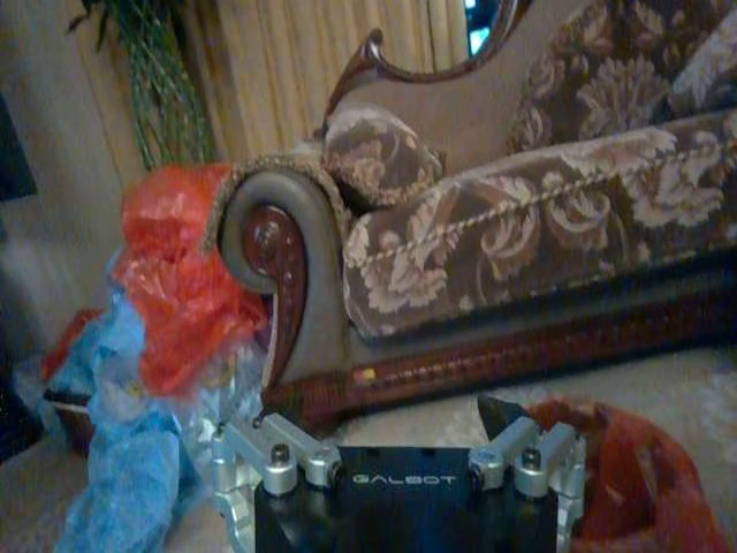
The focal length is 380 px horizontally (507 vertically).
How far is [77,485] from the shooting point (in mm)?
1170

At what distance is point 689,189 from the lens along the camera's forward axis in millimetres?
810

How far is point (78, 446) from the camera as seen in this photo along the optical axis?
4.281ft

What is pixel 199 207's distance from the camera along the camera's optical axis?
1.24 m

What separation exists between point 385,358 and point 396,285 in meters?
0.21

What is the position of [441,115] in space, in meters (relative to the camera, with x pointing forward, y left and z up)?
(1.670, -0.299, 0.554)

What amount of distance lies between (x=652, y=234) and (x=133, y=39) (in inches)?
89.26

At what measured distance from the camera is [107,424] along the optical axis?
1.01 meters

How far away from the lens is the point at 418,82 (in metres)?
1.73

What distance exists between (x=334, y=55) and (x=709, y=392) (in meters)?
2.09

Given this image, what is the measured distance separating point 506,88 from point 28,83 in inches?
86.04

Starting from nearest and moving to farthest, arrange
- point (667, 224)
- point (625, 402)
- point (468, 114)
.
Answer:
point (667, 224) → point (625, 402) → point (468, 114)

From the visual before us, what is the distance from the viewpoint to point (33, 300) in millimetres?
1729

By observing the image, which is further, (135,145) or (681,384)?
(135,145)

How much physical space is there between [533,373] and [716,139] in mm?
598

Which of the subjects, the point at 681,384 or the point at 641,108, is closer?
the point at 681,384

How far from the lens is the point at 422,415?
109.3 cm

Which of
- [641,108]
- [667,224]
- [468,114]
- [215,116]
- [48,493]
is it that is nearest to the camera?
[667,224]

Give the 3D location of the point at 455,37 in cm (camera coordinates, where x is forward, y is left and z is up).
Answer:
(218.3, -47.2, 106.9)

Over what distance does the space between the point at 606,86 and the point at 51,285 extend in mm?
2492

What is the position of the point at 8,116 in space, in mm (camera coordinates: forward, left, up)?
(1639, 1607, 541)

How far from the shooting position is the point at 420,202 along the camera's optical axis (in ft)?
3.03

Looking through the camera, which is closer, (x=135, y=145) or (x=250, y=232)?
(x=250, y=232)
